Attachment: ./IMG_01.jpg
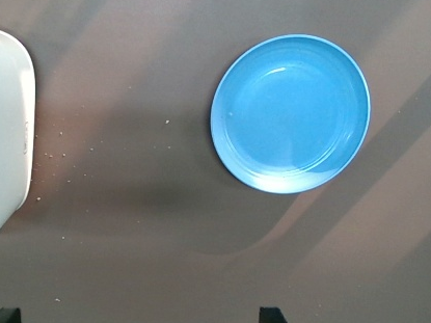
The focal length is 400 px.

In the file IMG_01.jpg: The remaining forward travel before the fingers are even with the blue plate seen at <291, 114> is 36.1 centimeters.
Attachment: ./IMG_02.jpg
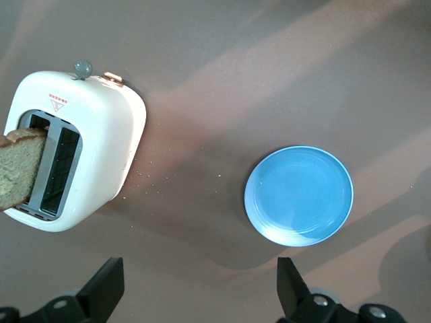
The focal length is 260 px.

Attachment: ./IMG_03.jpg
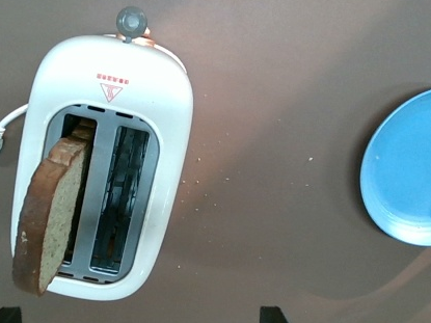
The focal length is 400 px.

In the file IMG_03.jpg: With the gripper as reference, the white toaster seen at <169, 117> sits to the right.
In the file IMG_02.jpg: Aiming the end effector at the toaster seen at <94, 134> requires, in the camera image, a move up.
